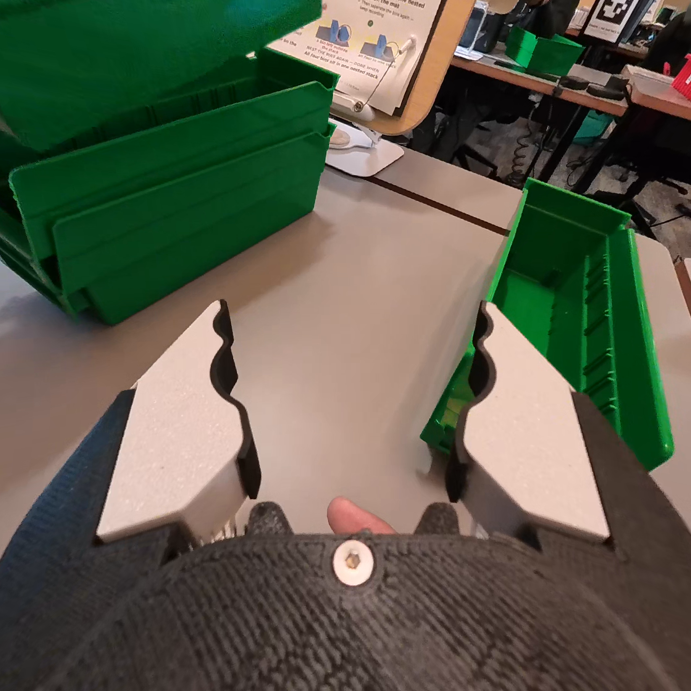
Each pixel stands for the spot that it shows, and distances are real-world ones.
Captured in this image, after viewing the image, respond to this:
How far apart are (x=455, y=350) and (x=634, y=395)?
14.0 cm

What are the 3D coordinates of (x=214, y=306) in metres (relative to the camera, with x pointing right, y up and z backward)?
(-0.046, 0.014, -0.120)

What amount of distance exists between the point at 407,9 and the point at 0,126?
16.35 inches

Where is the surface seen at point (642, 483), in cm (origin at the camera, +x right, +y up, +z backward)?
(5.7, -2.6, -6.5)

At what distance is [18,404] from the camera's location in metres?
0.229

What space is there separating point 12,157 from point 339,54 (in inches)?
14.02

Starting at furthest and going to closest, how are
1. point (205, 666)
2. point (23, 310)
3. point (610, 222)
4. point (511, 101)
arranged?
point (511, 101), point (610, 222), point (23, 310), point (205, 666)

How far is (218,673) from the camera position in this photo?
43 millimetres

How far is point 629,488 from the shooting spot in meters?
0.064

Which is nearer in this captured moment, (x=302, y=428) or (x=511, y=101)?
(x=302, y=428)

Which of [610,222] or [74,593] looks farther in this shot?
[610,222]

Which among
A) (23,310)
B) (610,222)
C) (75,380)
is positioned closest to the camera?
(75,380)

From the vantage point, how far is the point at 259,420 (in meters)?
0.247

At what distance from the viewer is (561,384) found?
8.7 centimetres

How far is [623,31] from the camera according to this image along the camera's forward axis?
5.439 feet

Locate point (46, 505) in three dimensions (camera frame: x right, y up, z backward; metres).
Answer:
(-0.053, -0.028, -0.063)

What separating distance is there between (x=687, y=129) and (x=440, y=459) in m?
1.744

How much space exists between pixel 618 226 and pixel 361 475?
1.139 ft

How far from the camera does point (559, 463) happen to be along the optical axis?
68 millimetres

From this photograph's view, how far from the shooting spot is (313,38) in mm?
399

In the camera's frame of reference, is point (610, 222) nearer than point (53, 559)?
No

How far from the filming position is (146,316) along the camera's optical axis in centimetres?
28.8

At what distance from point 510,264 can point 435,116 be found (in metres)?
1.795
